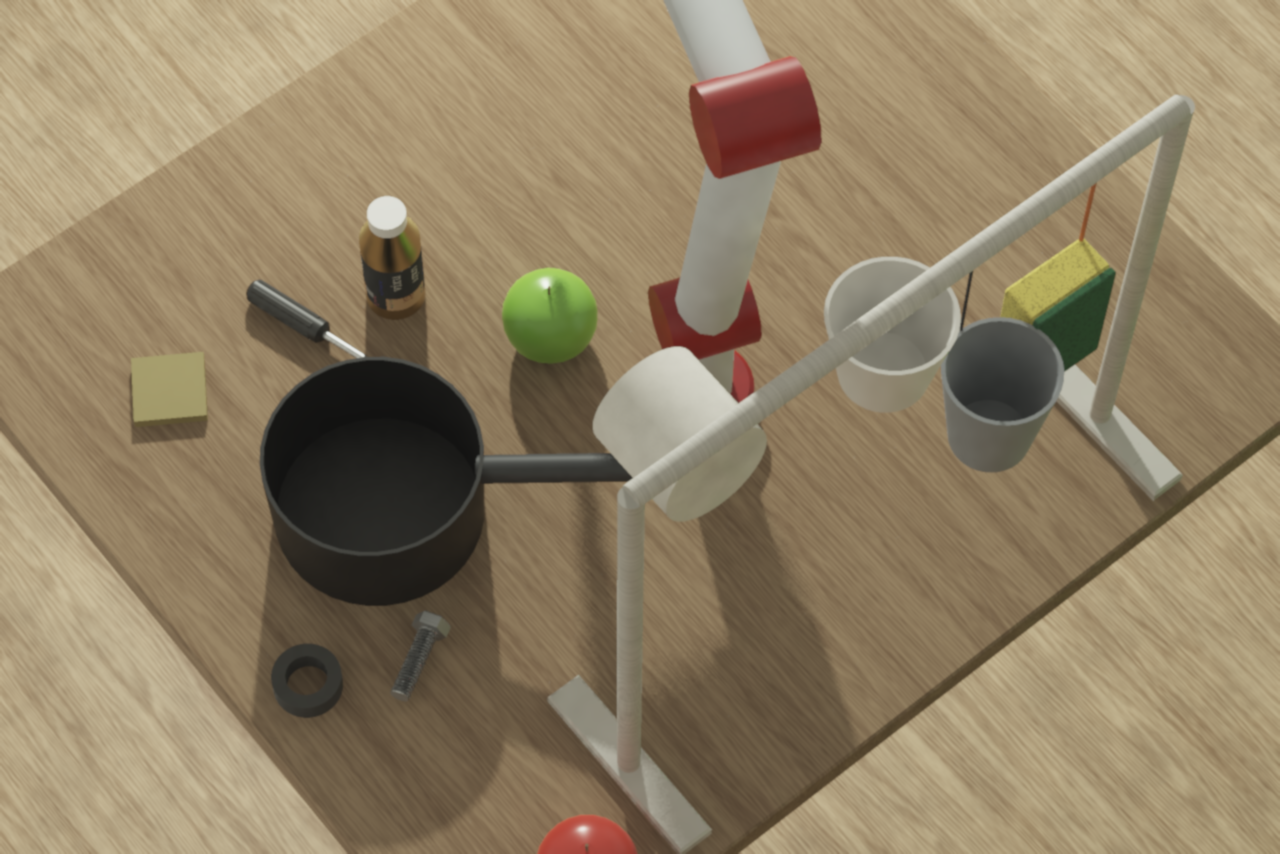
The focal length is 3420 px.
pixel (628, 295)–the screwdriver at (295, 315) distance: 0.27 m
pixel (1026, 328)–the pot at (389, 479) distance: 0.58 m
the cup at (998, 391)–pixel (443, 583) distance: 0.49 m
the bottle at (392, 260)–pixel (302, 717) distance: 0.37 m
pixel (180, 121)–pixel (620, 772) distance: 1.61 m
distance from camera to the cup at (998, 391): 2.42 m
